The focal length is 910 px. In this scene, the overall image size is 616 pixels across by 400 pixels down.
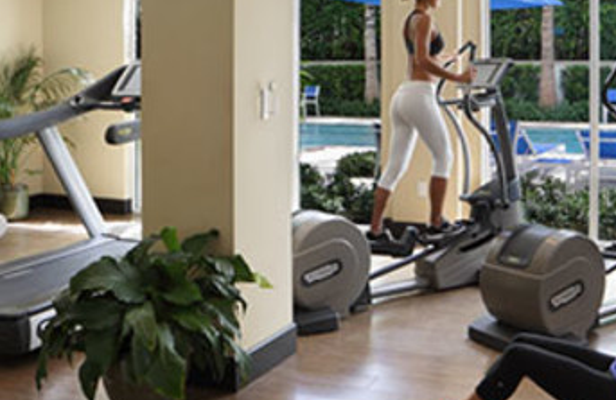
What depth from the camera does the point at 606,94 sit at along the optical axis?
4618 mm

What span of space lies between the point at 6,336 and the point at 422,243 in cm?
250

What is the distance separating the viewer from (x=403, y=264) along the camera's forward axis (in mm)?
5302

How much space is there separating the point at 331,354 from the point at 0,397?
4.61 feet

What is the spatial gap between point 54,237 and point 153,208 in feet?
12.2

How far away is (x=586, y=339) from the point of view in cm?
434

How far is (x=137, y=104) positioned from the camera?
15.6ft

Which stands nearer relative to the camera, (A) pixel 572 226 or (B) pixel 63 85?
(A) pixel 572 226

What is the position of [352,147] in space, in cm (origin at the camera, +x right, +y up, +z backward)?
(39, 44, -771)

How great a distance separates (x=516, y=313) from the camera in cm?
419

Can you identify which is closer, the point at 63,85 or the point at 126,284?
the point at 126,284

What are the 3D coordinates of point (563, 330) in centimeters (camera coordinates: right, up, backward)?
(121, -62, -421)

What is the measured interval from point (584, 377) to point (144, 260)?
1646 mm

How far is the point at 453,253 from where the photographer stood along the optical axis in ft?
18.1

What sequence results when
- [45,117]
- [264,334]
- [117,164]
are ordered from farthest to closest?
[117,164] → [45,117] → [264,334]

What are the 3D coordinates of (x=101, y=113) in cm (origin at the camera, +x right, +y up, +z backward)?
(-185, 79, -845)

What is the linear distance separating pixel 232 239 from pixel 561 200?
154 inches

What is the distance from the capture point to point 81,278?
10.7ft

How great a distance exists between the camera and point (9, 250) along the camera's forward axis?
269 inches

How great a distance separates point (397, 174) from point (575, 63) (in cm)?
201

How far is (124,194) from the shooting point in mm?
8503

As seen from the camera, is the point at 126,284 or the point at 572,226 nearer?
the point at 126,284

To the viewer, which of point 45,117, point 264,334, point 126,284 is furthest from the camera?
point 45,117
